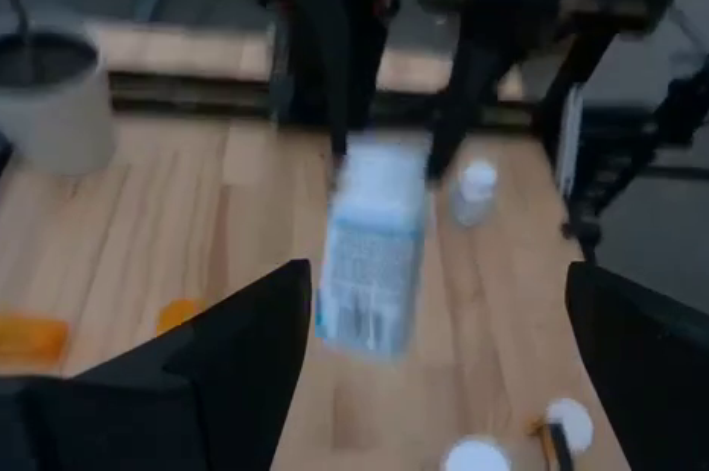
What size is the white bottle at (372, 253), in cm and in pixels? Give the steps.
Real size ≈ 8.5 cm
Edges: (359, 352), (387, 144)
Size in the image = sqrt((387 - 359)^2 + (352 - 144)^2) = 210 px
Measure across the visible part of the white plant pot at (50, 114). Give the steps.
Real size ≈ 13.4 cm
Edges: (5, 133), (93, 42)
Size in the image = sqrt((93 - 5)^2 + (133 - 42)^2) = 127 px
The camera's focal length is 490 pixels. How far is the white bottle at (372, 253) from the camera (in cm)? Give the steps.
Depth = focal length * real size / size in the image = 490 * 8.5 / 210 = 19.8 cm
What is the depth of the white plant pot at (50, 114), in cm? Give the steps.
Depth = focal length * real size / size in the image = 490 * 13.4 / 127 = 51.7 cm
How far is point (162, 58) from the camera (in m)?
0.739
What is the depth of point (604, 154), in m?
0.839
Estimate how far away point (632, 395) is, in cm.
8.4
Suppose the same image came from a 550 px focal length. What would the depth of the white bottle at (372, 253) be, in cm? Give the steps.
Depth = focal length * real size / size in the image = 550 * 8.5 / 210 = 22.3 cm
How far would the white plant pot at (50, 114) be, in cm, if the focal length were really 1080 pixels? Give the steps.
Depth = focal length * real size / size in the image = 1080 * 13.4 / 127 = 114.0 cm
